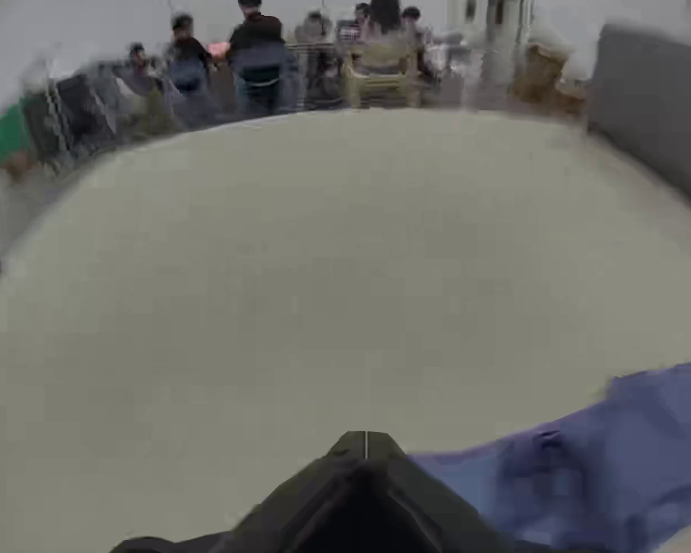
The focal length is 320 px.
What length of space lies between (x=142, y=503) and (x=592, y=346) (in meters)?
0.517

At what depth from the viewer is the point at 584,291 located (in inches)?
14.35

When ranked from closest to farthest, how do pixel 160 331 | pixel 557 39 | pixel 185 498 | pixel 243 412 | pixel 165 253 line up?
pixel 185 498 → pixel 243 412 → pixel 160 331 → pixel 165 253 → pixel 557 39

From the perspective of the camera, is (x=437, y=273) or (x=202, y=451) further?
(x=437, y=273)

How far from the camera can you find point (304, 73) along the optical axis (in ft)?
9.454

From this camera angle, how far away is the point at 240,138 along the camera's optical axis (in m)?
1.025

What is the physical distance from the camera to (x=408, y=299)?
15.16 inches

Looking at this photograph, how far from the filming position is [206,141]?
1079 millimetres

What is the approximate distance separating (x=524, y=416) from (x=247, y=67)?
9.758 feet

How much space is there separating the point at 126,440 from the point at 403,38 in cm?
283.9

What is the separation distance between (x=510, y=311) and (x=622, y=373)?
15.9 cm

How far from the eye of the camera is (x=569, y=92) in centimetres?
369.1

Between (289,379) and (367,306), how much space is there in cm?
12.7

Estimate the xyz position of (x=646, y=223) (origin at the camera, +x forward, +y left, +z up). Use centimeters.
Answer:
(49.2, -65.1, 13.0)

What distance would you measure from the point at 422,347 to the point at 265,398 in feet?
0.564

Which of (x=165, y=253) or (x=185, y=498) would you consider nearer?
(x=185, y=498)

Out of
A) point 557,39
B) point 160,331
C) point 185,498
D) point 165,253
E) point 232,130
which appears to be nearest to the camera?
point 185,498

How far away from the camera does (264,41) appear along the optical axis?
2.214 metres

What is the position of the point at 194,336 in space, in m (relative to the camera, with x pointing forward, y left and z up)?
(0.373, 0.190, -0.072)

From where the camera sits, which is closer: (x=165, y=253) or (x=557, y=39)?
(x=165, y=253)

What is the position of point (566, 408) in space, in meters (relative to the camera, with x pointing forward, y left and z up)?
(0.248, -0.217, -0.128)

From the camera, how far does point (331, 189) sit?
0.630 metres

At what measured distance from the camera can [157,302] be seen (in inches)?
16.80
